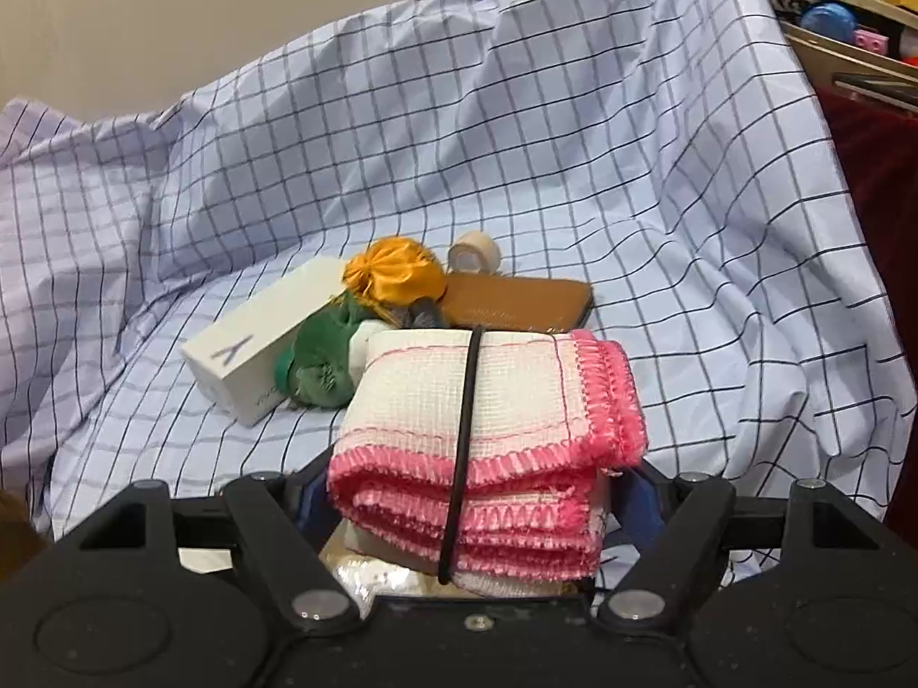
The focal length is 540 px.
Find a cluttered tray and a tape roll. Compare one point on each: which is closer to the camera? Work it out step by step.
Cluttered tray: pixel (902, 46), depth ≈ 34.6 cm
Tape roll: pixel (477, 250), depth ≈ 50.6 cm
Depths: 34.6 < 50.6
Answer: cluttered tray
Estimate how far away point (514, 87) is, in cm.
56.9
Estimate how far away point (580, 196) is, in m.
0.601
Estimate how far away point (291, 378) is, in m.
0.398
